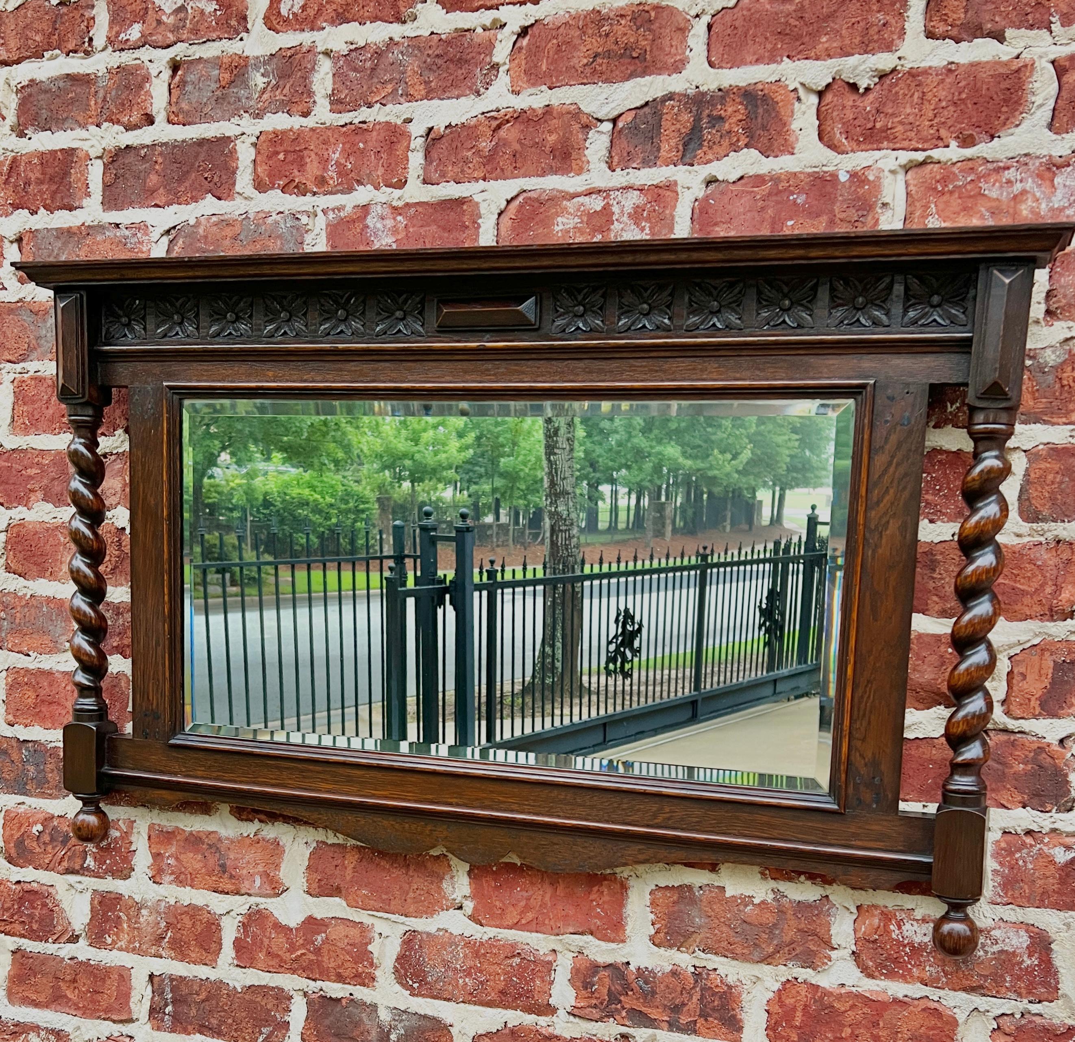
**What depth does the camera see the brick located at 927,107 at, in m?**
about 1.222 metres

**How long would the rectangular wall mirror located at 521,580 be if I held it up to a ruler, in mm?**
about 678 millimetres

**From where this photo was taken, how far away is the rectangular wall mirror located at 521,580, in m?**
about 1.335 metres

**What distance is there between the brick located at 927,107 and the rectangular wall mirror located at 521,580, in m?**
about 0.605 metres

